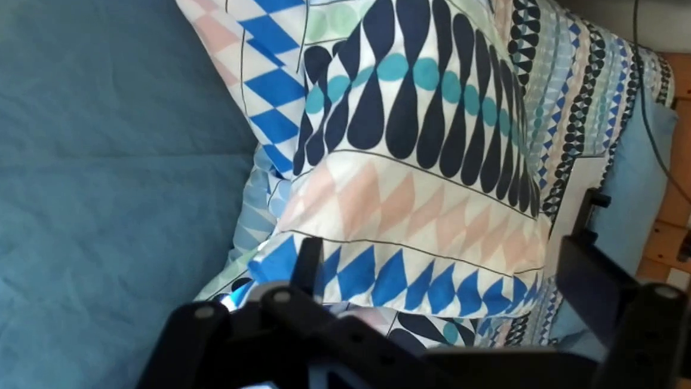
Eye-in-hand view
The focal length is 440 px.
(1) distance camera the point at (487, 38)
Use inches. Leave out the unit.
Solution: 9.9
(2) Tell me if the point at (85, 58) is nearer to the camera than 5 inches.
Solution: no
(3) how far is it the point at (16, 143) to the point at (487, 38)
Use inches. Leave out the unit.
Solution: 11.1
